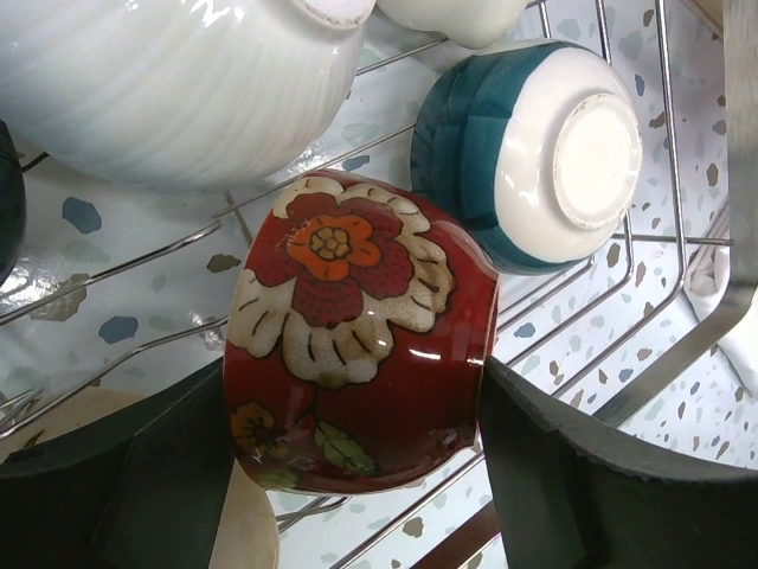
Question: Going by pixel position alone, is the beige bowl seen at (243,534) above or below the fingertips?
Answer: Below

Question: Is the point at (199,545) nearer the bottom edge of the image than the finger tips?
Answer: Yes

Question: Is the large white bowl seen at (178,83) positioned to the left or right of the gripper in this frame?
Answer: Left

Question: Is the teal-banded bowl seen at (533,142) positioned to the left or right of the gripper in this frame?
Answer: Right

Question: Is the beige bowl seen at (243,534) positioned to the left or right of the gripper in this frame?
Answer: Left

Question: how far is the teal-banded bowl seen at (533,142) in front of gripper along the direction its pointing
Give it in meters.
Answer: 0.084 m

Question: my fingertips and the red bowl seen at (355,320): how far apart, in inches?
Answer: 1.8 in

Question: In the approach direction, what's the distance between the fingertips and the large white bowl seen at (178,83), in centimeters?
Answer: 1.8 cm

